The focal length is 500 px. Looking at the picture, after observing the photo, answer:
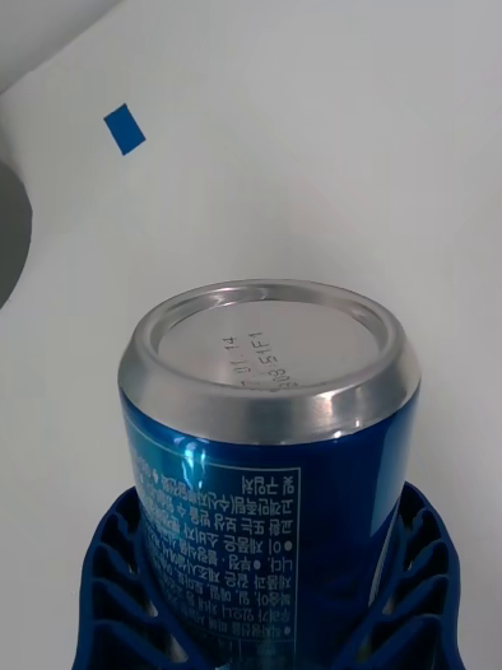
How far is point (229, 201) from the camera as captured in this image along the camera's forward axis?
0.30m

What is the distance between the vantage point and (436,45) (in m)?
0.28

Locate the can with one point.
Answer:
(268, 445)

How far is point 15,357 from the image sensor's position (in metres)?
0.32

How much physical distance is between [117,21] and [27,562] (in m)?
0.37

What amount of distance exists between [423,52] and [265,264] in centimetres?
15.7

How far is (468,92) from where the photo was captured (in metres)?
0.27

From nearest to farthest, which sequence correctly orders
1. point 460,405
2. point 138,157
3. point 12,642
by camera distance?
1. point 460,405
2. point 12,642
3. point 138,157

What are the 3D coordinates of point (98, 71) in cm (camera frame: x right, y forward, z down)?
(-10.9, 35.3, -18.8)

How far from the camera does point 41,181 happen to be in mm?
345

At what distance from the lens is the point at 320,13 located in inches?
12.23

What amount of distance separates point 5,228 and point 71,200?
0.05 metres

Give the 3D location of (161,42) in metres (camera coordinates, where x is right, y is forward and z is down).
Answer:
(-0.063, 0.342, -0.204)

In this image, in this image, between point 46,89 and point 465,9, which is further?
point 46,89

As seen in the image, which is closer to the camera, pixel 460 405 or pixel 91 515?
pixel 460 405

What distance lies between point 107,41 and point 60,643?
38.7cm

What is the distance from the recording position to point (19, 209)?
33.0 centimetres

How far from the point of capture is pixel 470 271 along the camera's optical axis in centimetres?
25.2
